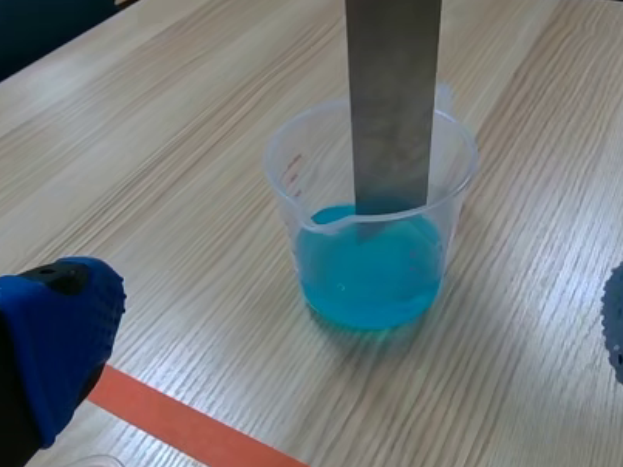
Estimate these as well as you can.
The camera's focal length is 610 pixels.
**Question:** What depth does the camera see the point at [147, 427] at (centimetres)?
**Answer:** Roughly 27.6cm.

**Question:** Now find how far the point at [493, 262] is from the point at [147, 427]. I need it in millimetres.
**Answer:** Straight line: 199mm.

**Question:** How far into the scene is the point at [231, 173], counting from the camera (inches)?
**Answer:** 16.4in or so.

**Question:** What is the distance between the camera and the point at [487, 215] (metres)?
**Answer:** Roughly 0.361m from the viewpoint.

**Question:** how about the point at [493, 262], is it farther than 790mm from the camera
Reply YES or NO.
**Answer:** NO

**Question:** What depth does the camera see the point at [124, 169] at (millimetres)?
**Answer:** Somewhere near 431mm.

